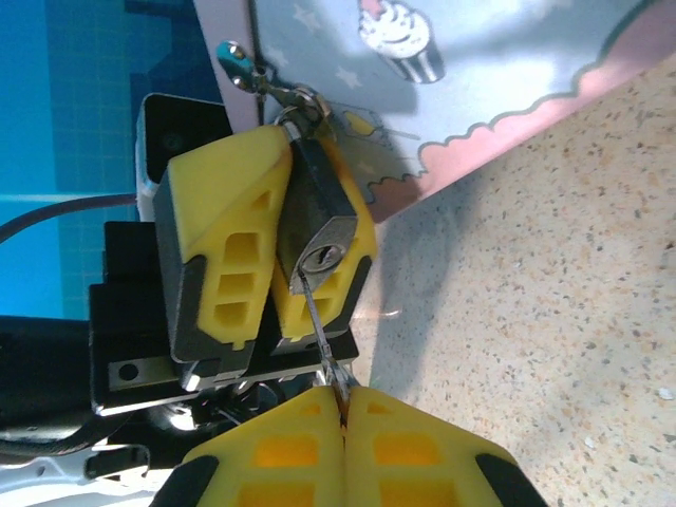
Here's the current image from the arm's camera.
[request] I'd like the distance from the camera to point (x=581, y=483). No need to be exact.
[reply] 163 millimetres
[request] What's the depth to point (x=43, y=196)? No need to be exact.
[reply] 618 millimetres
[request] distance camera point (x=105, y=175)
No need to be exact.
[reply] 637 millimetres
